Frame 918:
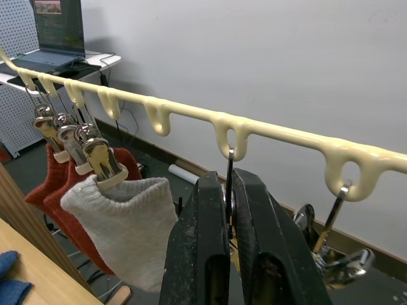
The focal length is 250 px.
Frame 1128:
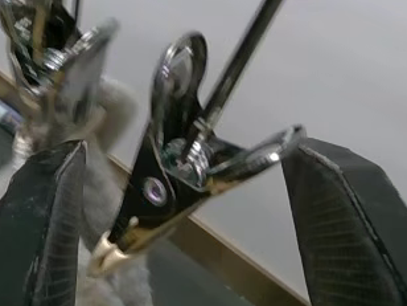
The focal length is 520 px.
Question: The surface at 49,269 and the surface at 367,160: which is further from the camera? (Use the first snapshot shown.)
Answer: Between the surface at 367,160 and the surface at 49,269, the one that lies farther from the camera is the surface at 49,269.

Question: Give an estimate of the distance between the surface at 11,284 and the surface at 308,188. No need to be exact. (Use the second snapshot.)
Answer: Going straight from the surface at 11,284 to the surface at 308,188 covers 52 mm.

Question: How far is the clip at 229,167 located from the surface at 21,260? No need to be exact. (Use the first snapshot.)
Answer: In the real scene, the clip at 229,167 and the surface at 21,260 are separated by 360 mm, point to point.

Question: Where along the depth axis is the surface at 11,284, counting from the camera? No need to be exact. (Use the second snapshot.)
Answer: Seen from the camera, the surface at 11,284 lies at a depth of 63 mm.

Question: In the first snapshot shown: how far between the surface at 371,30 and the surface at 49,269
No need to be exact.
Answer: Taking depth into account, the surface at 371,30 and the surface at 49,269 are 784 mm apart.

